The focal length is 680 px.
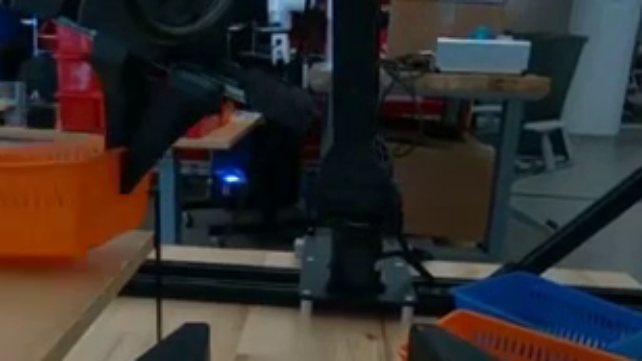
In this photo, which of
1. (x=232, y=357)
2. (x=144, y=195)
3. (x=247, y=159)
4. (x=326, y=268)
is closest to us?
(x=144, y=195)

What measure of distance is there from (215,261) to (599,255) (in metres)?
2.75

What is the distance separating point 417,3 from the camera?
9.196ft

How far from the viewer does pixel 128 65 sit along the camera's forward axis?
0.38m

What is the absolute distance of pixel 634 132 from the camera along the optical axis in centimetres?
523.5

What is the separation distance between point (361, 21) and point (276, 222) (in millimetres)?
2784

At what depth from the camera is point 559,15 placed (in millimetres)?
5158

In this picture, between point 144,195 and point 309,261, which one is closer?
point 144,195

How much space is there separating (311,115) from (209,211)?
320.5cm

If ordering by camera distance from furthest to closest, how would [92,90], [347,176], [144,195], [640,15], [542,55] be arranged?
1. [640,15]
2. [542,55]
3. [92,90]
4. [347,176]
5. [144,195]

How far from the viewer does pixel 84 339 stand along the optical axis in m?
0.64

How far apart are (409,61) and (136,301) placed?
195.3 centimetres

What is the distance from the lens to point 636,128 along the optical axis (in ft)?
17.20

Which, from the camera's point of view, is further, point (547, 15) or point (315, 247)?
point (547, 15)

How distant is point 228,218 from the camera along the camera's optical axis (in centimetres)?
348.2

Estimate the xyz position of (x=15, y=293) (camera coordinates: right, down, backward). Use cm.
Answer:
(-17.7, 6.5, -37.2)

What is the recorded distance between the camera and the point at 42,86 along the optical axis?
2.61 metres

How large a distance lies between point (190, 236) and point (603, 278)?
8.551 feet

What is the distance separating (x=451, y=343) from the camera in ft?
0.32

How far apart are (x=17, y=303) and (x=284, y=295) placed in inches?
16.69

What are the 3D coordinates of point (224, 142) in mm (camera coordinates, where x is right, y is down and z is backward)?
(-344, -128, -2361)

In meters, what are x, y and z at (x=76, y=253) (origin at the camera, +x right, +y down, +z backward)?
(-0.143, 0.042, -0.380)

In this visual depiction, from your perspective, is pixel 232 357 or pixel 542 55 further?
pixel 542 55
